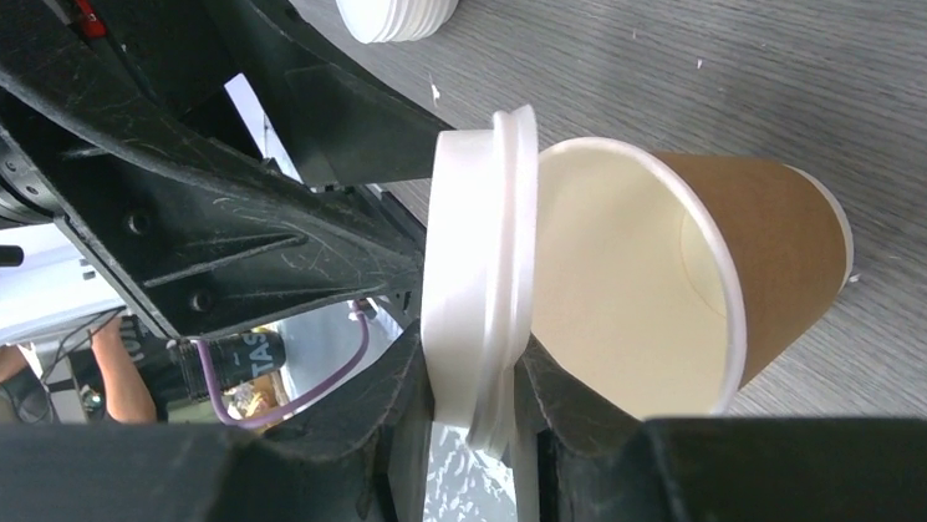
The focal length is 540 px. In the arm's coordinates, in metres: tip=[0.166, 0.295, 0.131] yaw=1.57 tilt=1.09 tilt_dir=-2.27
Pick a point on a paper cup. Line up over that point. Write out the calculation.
Paper cup: pixel (693, 265)
Going straight down, the gripper lands at: (709, 268)
Gap right in the picture ≈ -0.006 m
Gap up in the picture ≈ 0.000 m
Picture right, in the arm's axes = (cos(yaw), sin(yaw)) = (cos(1.57), sin(1.57)) = (0.001, 1.000)
Picture up, in the arm's axes = (-sin(yaw), cos(yaw)) = (-1.000, 0.001)
Move = gap right × picture right + gap up × picture up = -0.006 × (0.001, 1.000) + 0.000 × (-1.000, 0.001) = (0.000, -0.006) m
New position = tip + move = (0.166, 0.295) + (0.000, -0.006) = (0.166, 0.289) m
Length of the move = √(0.000² + (-0.006)²) = 0.006 m
Already lined up (within 0.02 m)? 0.006 < 0.02, so yes
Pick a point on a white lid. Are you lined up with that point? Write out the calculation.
White lid: pixel (484, 177)
Going straight down, the gripper lands at: (709, 268)
Gap right in the picture ≈ 0.015 m, after correcting for the viewing angle (in raw pixels, the point is left of the landing spot)
Gap up in the picture ≈ 0.044 m
Picture right, in the arm's axes = (cos(yaw), sin(yaw)) = (cos(1.57), sin(1.57)) = (0.001, 1.000)
Picture up, in the arm's axes = (-sin(yaw), cos(yaw)) = (-1.000, 0.001)
Move = gap right × picture right + gap up × picture up = 0.015 × (0.001, 1.000) + 0.044 × (-1.000, 0.001) = (-0.044, 0.015) m
New position = tip + move = (0.166, 0.295) + (-0.044, 0.015) = (0.122, 0.310) m
Length of the move = √((-0.044)² + 0.015²) = 0.046 m
Lined up (within 0.02 m)? 0.046 ≥ 0.02, so no
